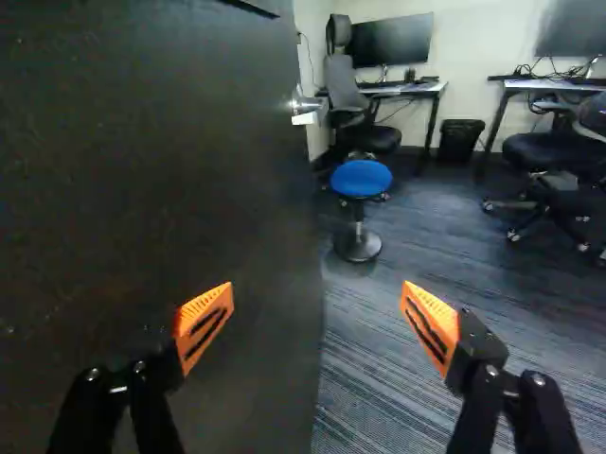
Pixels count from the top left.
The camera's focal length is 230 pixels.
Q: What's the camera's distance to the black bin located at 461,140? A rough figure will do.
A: Seen from the camera, the black bin located at 461,140 lies at a depth of 2.2 m.
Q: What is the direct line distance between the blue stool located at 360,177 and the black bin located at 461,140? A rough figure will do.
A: The Euclidean distance from the blue stool located at 360,177 to the black bin located at 461,140 measures 1.7 m.
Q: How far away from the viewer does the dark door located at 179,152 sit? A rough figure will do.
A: The camera sees the dark door located at 179,152 at a depth of 0.2 m.
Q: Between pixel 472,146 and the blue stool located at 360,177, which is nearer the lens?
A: Between the blue stool located at 360,177 and pixel 472,146, the lens is nearest to the blue stool located at 360,177.
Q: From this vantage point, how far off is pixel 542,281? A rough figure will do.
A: The camera is separated from pixel 542,281 by 1.2 m.
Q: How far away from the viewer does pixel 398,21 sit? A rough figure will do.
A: Along the camera's viewing axis, pixel 398,21 is 1.9 m out.
